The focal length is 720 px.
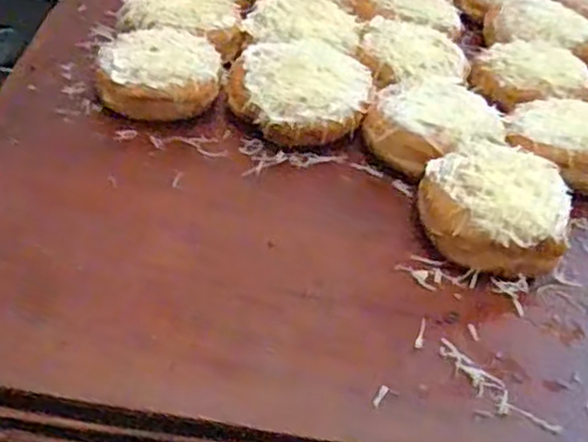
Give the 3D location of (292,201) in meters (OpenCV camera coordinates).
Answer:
(-0.001, -0.012, 0.461)

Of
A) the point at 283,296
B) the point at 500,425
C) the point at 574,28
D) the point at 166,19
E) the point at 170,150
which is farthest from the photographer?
the point at 574,28

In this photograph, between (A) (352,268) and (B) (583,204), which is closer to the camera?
(A) (352,268)

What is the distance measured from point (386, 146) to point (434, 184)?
64 mm

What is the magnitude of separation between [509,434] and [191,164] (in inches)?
9.85

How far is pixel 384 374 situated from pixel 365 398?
0.018 m

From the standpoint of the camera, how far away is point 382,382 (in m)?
0.361

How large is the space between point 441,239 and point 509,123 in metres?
0.136

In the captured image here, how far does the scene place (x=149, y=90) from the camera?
0.479 metres

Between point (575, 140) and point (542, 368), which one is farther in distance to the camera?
point (575, 140)

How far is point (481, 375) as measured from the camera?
14.70 inches

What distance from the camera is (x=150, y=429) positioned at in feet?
1.093

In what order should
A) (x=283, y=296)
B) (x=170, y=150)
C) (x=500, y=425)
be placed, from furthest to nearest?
1. (x=170, y=150)
2. (x=283, y=296)
3. (x=500, y=425)

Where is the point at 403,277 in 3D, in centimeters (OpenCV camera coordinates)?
(6.3, 3.3, 42.2)

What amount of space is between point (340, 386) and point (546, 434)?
0.331 feet

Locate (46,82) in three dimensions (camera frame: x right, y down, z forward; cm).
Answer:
(-17.9, -10.0, 51.8)

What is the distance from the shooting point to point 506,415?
359mm

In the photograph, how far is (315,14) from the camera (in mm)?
587

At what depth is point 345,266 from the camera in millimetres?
421

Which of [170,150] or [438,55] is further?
[438,55]

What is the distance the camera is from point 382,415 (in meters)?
0.347

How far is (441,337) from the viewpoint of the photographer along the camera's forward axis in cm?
38.8
